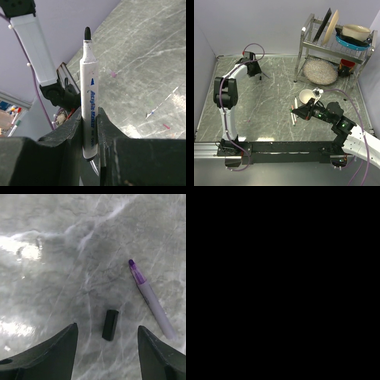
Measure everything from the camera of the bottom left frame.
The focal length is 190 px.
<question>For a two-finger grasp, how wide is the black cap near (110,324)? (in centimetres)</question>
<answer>1.2 centimetres</answer>
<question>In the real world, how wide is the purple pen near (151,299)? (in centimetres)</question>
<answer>1.1 centimetres</answer>
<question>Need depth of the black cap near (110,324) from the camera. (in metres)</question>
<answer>0.186 metres</answer>
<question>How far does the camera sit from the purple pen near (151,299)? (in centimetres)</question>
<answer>18.8 centimetres</answer>
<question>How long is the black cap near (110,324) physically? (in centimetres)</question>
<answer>3.3 centimetres</answer>
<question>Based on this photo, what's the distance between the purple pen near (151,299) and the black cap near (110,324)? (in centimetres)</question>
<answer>4.9 centimetres</answer>
